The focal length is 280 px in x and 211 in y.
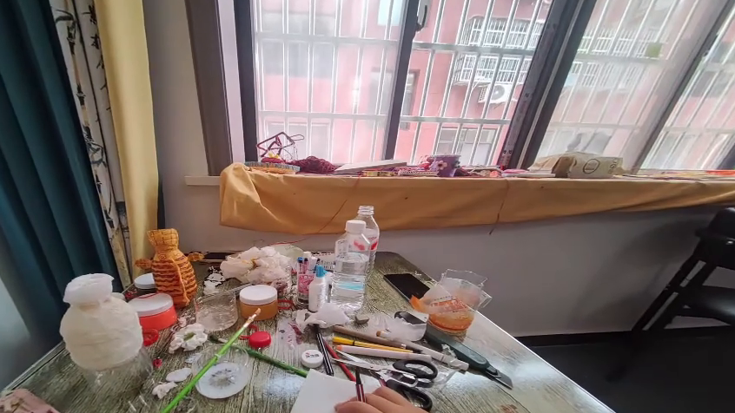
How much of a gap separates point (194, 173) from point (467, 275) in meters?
0.673

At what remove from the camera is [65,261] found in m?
0.431

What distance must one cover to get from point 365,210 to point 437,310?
28.5cm

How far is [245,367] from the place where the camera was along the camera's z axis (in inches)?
11.39

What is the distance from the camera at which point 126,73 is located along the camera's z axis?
0.455 metres

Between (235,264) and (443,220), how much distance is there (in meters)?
0.605

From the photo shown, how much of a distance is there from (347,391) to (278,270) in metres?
0.287

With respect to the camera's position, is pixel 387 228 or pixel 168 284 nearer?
pixel 168 284

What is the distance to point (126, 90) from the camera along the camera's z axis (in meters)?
0.458

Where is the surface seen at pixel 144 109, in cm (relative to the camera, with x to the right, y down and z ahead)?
(-43.9, -25.6, 52.5)

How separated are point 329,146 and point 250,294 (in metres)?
1.197

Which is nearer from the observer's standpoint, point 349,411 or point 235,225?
point 349,411

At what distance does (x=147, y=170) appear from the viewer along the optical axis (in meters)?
0.537

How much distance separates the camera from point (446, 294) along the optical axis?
0.443 meters

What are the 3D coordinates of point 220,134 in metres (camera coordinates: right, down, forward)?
(-0.351, -0.229, 0.656)

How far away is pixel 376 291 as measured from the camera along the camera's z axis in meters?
0.577

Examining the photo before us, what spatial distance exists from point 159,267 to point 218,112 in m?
0.490

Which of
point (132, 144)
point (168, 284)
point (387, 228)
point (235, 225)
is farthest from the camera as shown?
point (387, 228)

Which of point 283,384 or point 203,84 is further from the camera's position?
point 203,84

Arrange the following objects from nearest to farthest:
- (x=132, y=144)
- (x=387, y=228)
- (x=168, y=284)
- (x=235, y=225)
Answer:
(x=168, y=284) → (x=132, y=144) → (x=235, y=225) → (x=387, y=228)

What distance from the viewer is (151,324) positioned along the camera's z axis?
0.334m

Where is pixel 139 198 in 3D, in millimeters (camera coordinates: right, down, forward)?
(-462, -29, 499)

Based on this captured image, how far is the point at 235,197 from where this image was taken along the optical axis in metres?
0.588
